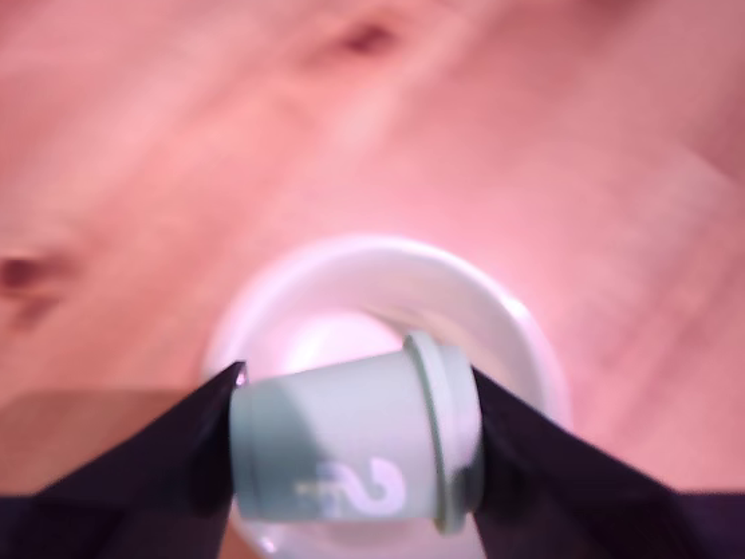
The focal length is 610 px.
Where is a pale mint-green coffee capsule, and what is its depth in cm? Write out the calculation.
Pixel: (371, 439)
Endpoints: (231, 432), (480, 432)
Size in pixels = 480 - 231 = 249 px
True size ~ 4.2 cm
Depth = focal length * true size / size in pixels = 610 * 4.2 / 249 = 10.3 cm
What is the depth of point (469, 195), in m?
0.235
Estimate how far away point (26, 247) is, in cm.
22.7
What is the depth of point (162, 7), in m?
0.249
